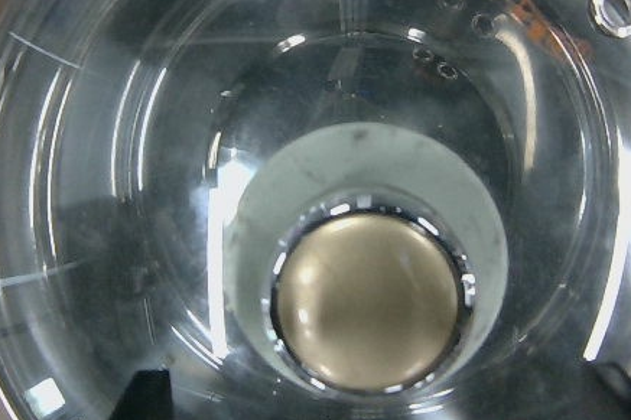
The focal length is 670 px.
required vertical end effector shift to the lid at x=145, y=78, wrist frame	6.9 cm up
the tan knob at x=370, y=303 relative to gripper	0.2 cm left, 2.6 cm up, 2.1 cm back
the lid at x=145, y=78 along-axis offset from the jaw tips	10.3 cm
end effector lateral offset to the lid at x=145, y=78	7.9 cm left
